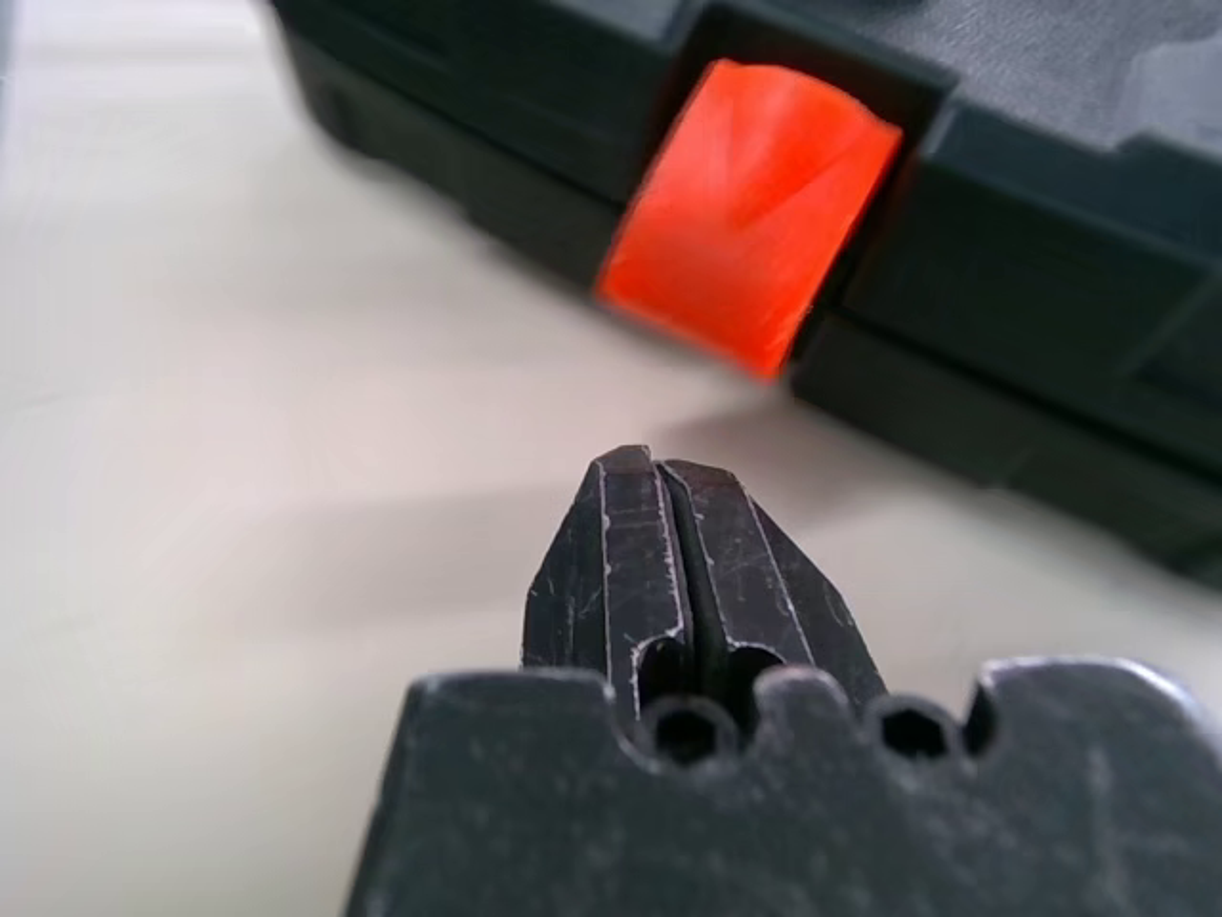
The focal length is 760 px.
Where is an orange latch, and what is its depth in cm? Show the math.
Location: (753, 209)
Endpoints: (678, 337), (815, 79)
Apparent size = √((815 - 678)² + (337 - 79)²) = 292 px
Actual size ≈ 3.6 cm
Distance from the camera = focal length × actual size / apparent size = 760 × 3.6 / 292 = 9.4 cm
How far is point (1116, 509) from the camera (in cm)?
12.1
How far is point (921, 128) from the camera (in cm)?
10.0
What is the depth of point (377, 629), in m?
0.11
